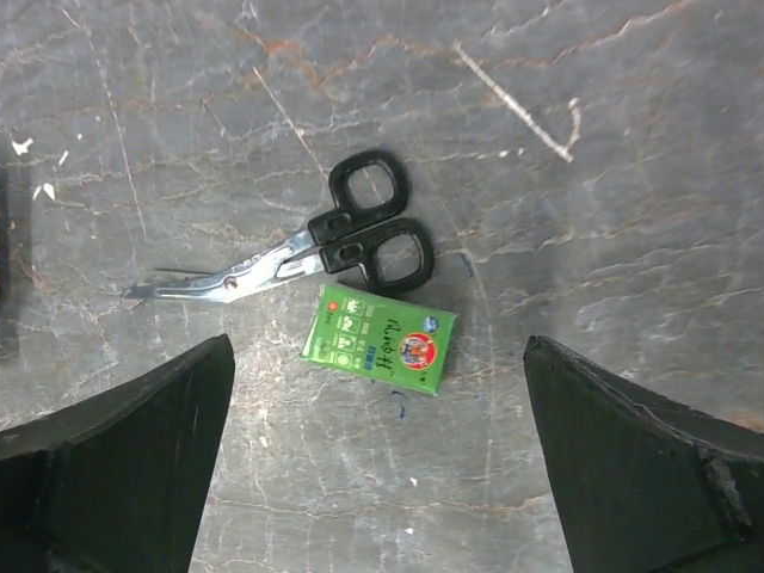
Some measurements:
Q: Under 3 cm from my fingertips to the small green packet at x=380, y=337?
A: nope
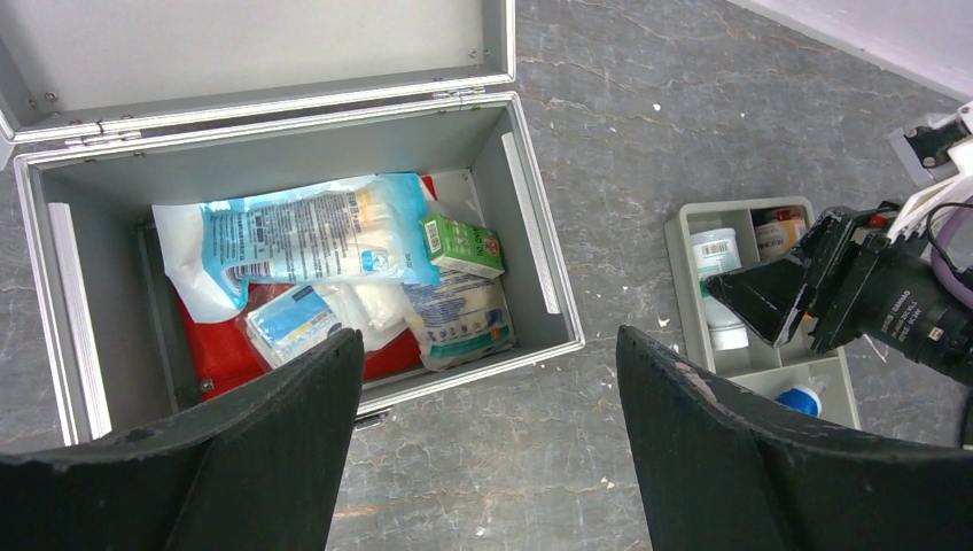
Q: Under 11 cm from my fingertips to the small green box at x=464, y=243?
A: nope
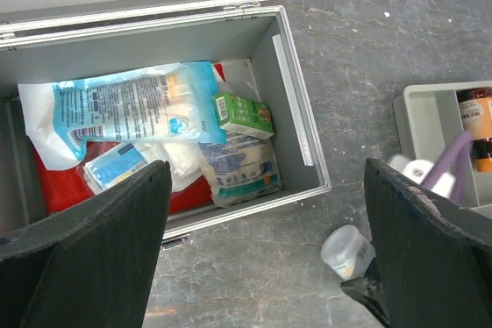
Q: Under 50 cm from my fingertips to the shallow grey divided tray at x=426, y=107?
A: yep
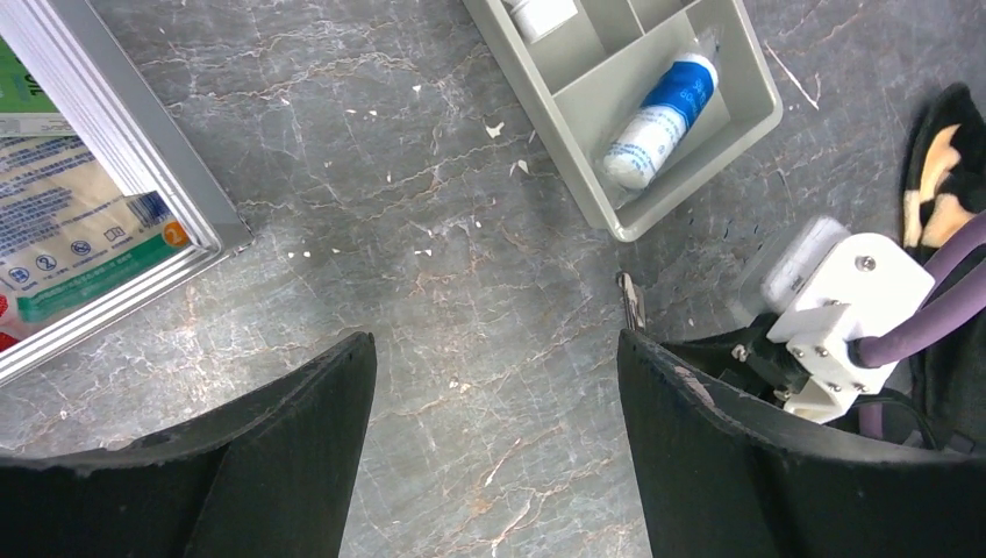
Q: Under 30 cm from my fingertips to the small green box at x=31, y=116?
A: yep
